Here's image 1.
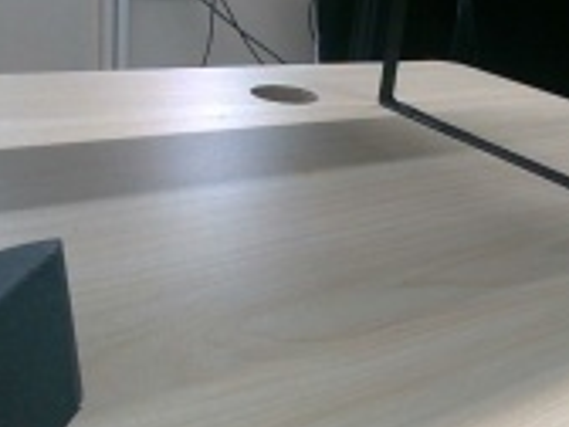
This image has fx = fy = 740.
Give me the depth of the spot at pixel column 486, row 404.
roughly 253mm

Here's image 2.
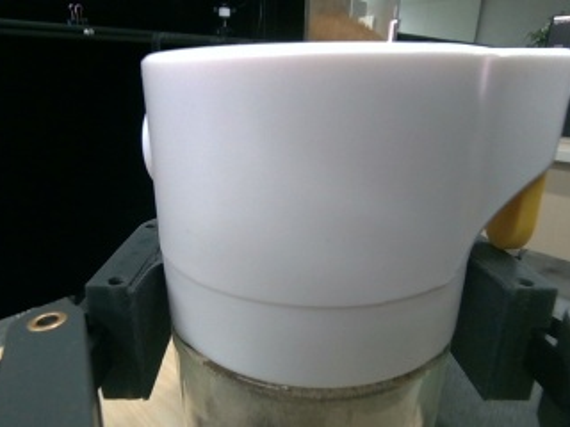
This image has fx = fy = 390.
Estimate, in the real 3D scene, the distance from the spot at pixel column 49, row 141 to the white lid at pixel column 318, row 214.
roughly 1297mm

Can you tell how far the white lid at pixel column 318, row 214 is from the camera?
roughly 54mm

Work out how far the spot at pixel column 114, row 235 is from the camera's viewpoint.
roughly 1343mm

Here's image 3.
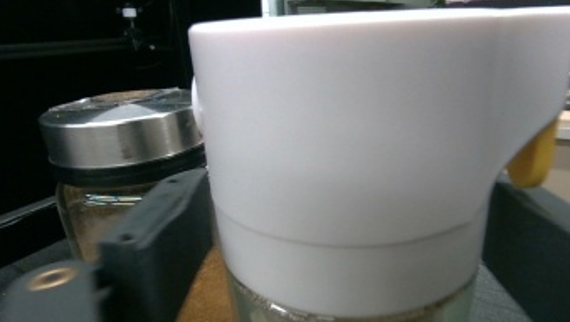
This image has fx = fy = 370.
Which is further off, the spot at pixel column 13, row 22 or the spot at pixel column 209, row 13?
the spot at pixel column 209, row 13

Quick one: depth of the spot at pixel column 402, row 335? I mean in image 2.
roughly 64mm

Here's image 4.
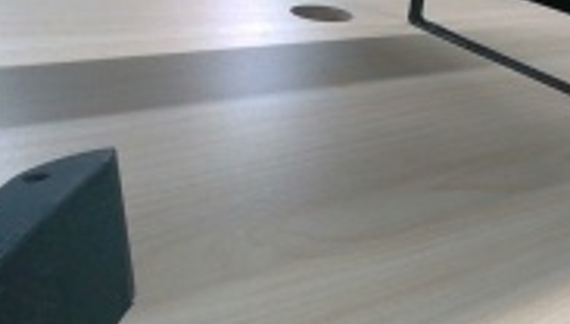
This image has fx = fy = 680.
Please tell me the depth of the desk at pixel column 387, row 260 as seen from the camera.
roughly 272mm

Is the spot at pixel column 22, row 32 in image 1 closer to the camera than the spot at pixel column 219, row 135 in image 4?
nope

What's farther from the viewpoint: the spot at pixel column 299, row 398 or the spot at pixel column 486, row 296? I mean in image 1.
the spot at pixel column 486, row 296

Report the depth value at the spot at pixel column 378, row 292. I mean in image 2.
roughly 59mm

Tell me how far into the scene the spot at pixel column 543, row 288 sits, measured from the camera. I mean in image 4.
roughly 259mm

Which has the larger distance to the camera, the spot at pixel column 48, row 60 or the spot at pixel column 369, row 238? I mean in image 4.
the spot at pixel column 48, row 60

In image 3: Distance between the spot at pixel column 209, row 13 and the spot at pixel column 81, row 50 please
roughly 408mm

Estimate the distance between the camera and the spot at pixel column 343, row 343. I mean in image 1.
roughly 282mm

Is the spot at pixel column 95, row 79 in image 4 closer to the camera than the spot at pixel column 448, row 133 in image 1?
yep

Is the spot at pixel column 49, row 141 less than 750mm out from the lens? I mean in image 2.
nope

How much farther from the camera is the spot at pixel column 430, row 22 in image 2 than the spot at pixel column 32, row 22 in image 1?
1978mm

